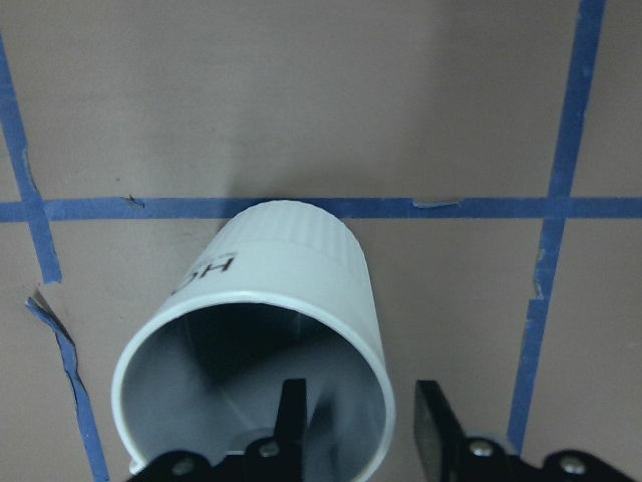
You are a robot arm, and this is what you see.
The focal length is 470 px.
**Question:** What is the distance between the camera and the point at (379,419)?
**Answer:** Measured from the camera, the point at (379,419) is 0.143 metres away.

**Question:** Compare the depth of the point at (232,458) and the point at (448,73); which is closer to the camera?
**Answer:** Checking the point at (232,458) against the point at (448,73), the one with less depth is the point at (232,458).

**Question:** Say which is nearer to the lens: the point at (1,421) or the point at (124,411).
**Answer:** For the point at (1,421) versus the point at (124,411), closer to the camera is the point at (124,411).

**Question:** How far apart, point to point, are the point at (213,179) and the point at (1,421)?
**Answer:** Measured point to point, the point at (213,179) and the point at (1,421) are 0.198 metres apart.

